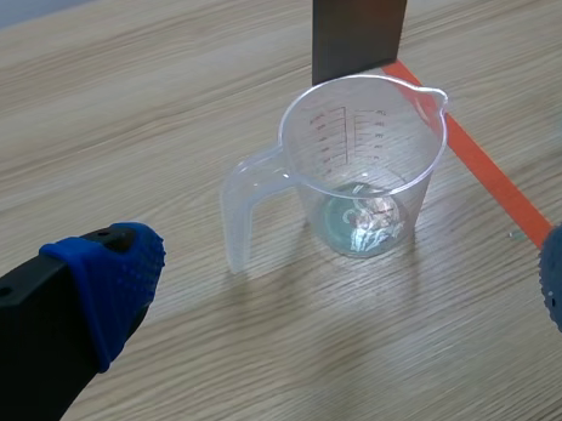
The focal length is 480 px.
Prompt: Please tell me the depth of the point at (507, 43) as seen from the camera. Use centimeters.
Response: 42.4cm.

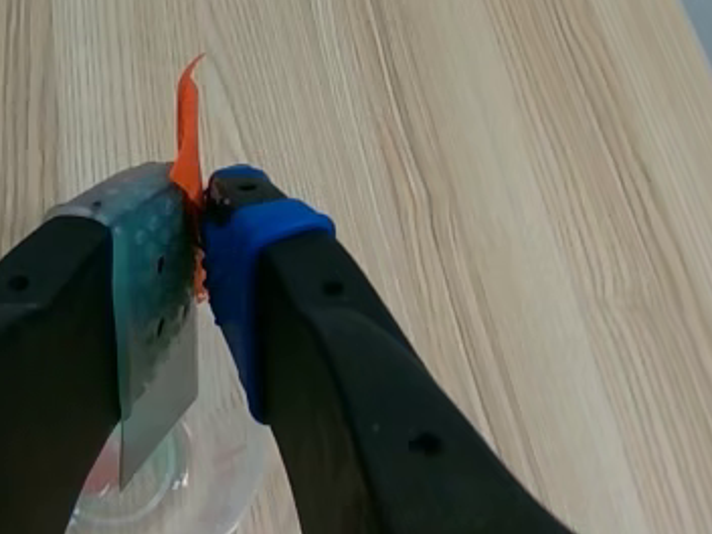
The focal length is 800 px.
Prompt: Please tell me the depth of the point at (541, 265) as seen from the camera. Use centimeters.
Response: 41.9cm.

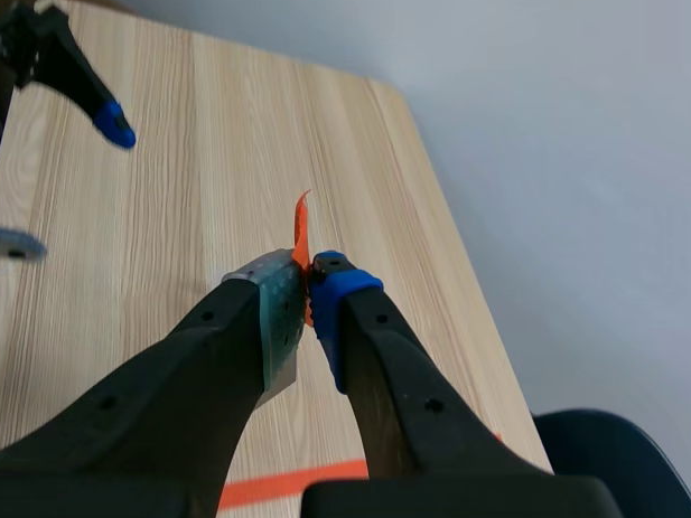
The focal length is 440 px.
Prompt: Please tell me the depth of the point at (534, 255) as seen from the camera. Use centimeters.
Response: 101.1cm.

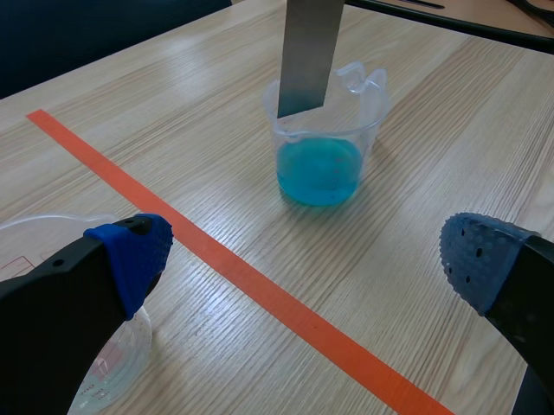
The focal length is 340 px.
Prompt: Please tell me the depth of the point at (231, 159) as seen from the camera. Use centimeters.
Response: 33.9cm.

